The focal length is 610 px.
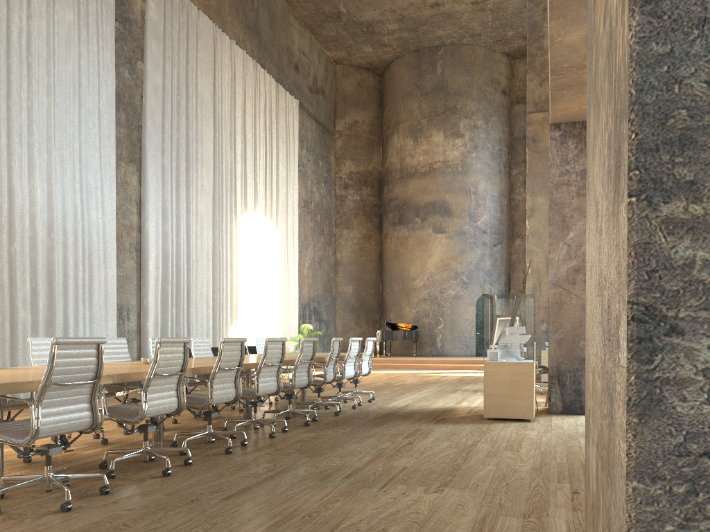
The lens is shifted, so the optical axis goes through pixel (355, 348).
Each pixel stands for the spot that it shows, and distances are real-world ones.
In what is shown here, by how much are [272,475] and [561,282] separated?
523 cm

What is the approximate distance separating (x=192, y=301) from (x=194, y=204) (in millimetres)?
2241

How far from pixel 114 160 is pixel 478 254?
13895 millimetres

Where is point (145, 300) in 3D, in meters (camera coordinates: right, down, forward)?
(-4.26, -0.97, 12.43)

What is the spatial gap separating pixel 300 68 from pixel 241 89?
16.3ft

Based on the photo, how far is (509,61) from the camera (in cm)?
2292

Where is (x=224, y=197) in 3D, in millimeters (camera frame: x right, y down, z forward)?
(-3267, -3784, 15232)

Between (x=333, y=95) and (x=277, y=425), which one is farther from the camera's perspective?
(x=333, y=95)

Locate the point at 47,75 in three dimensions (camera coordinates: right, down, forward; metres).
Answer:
(-5.03, -4.47, 9.96)

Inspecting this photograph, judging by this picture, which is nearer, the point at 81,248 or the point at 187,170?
the point at 81,248

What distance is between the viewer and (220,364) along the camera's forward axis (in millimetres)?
5292

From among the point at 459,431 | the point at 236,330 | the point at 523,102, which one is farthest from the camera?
the point at 523,102

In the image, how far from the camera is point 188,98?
45.1 ft

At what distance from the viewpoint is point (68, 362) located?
3.65 meters

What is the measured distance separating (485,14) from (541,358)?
1272 cm

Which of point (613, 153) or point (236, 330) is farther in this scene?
point (236, 330)

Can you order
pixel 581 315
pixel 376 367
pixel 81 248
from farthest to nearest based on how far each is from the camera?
pixel 376 367, pixel 81 248, pixel 581 315

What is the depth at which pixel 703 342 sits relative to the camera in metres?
0.75

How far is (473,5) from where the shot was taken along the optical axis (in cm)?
1932

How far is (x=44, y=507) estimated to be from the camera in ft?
12.0

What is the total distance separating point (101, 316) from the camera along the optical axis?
1119cm

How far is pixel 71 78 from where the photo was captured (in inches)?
411

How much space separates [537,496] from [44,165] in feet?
31.2
